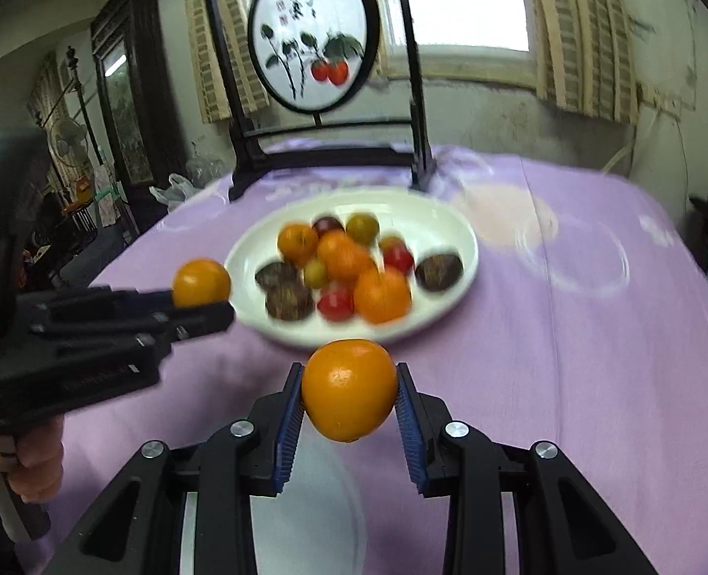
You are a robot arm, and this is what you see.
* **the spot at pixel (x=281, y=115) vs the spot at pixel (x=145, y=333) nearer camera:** the spot at pixel (x=145, y=333)
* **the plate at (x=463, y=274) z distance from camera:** 0.245m
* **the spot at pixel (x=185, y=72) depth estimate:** 1.071m
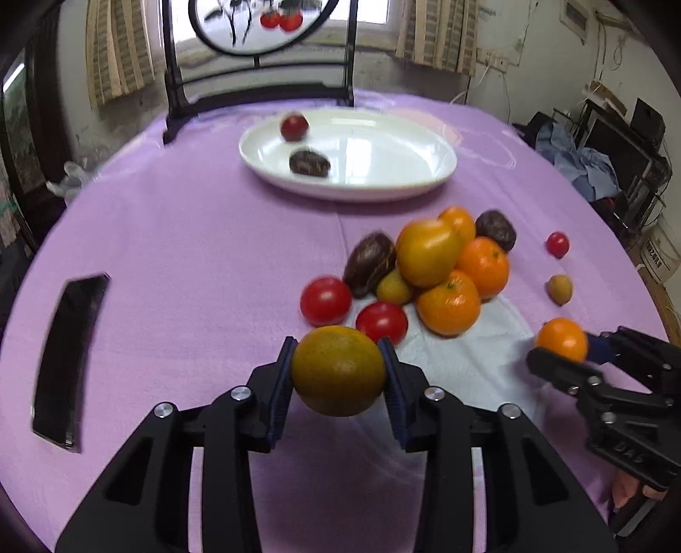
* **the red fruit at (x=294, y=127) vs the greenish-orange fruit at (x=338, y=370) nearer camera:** the greenish-orange fruit
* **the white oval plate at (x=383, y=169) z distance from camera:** 0.278m
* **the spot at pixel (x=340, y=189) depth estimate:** 0.202m
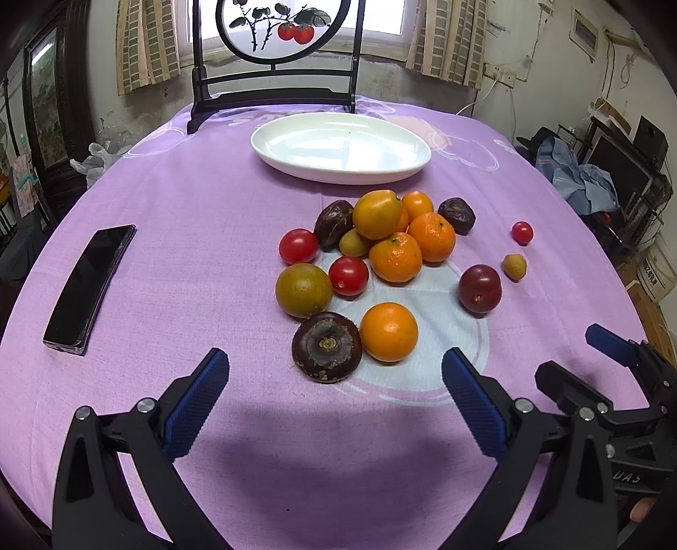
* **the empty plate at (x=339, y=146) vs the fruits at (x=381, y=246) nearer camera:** the fruits
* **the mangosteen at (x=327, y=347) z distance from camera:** 0.150m
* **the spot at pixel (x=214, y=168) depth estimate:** 0.312m
